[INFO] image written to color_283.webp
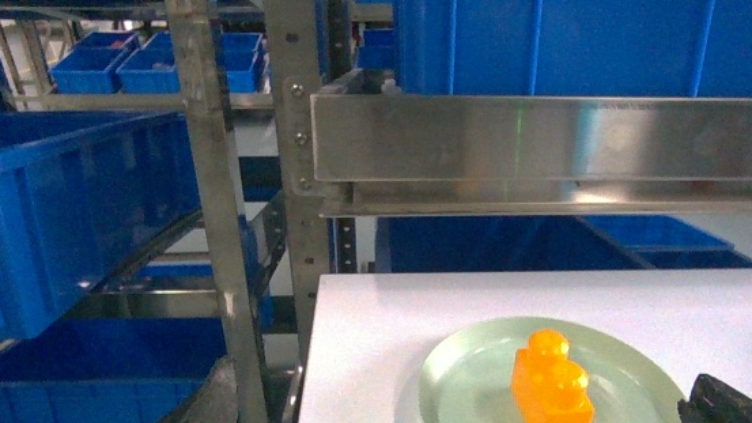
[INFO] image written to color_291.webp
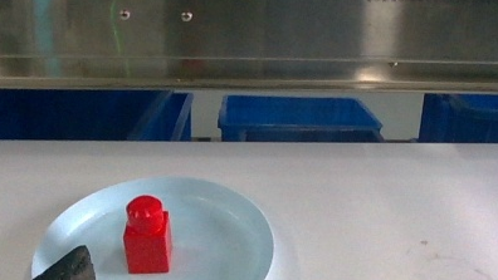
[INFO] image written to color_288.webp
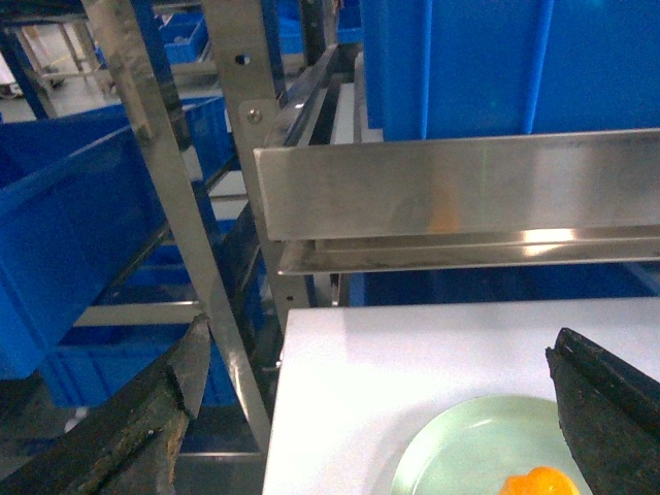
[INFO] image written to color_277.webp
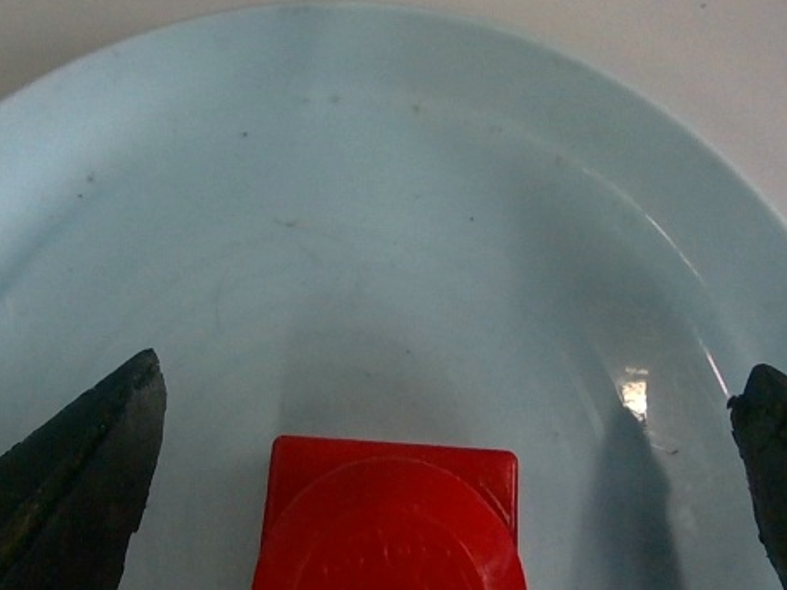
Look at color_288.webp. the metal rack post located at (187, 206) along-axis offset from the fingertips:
31.6 centimetres.
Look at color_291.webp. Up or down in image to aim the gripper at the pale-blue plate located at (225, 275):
Down.
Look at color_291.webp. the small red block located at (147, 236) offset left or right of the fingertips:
9.4 centimetres left.
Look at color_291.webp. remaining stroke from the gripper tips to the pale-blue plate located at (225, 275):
20.8 centimetres.
